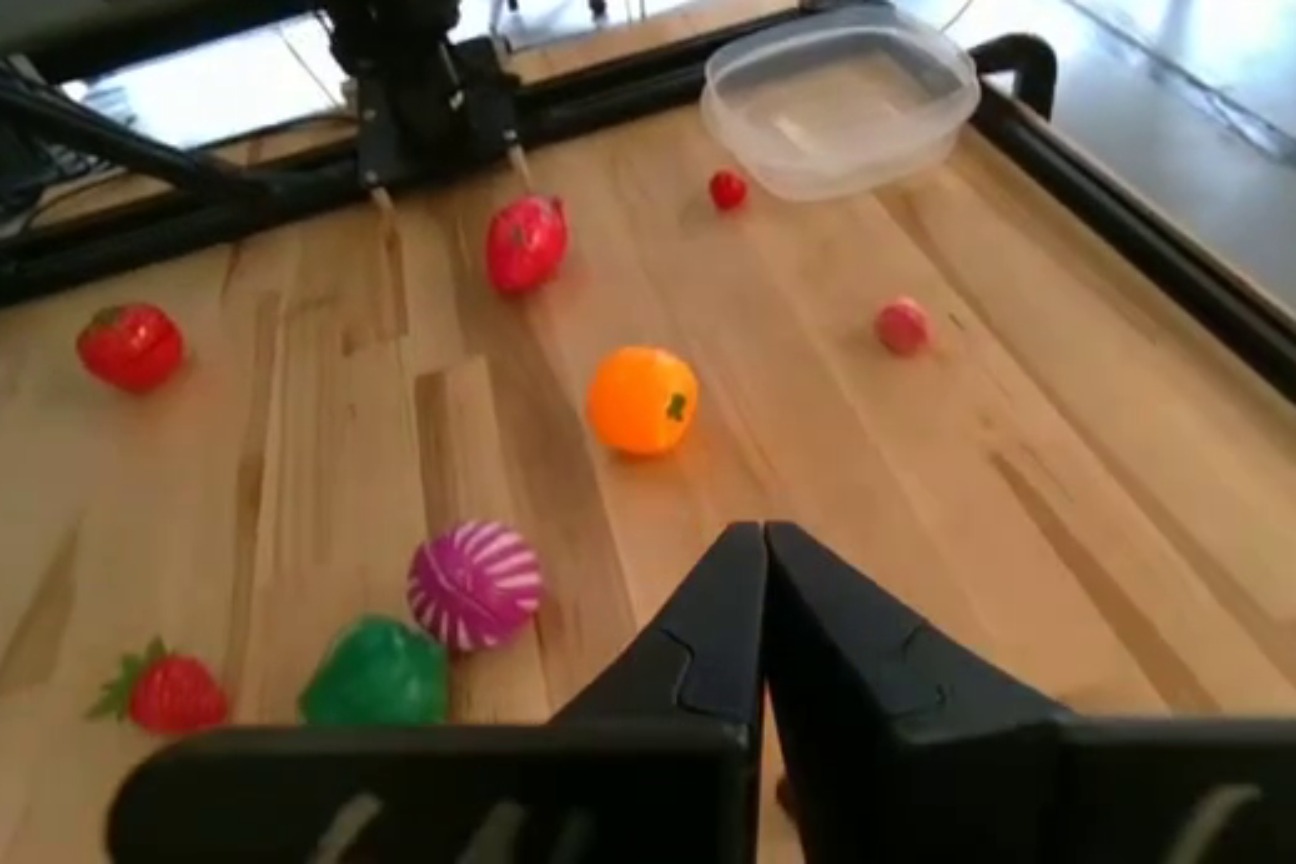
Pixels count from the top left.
Which side edge of the image is the red tomato at <131, 340> not nearer to than the orange at <645, 385>, right or left?
Answer: right
Which way would a fan aimed from the orange at <645, 385> at the strawberry at <163, 692> push the air, right or left as seen by the camera?
Answer: left
